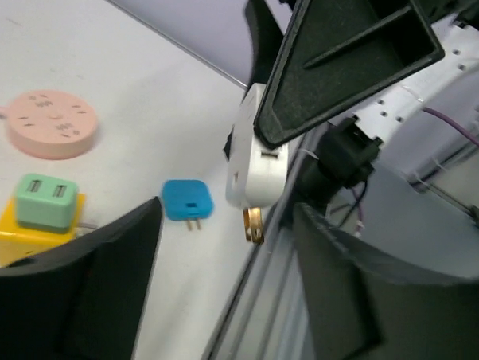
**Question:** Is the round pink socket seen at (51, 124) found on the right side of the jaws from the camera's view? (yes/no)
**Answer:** No

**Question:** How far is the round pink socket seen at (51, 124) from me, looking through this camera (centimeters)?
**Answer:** ~37.9 centimeters

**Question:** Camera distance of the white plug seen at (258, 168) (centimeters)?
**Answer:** ~12.5 centimeters

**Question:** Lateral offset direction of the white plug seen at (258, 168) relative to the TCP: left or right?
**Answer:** Right

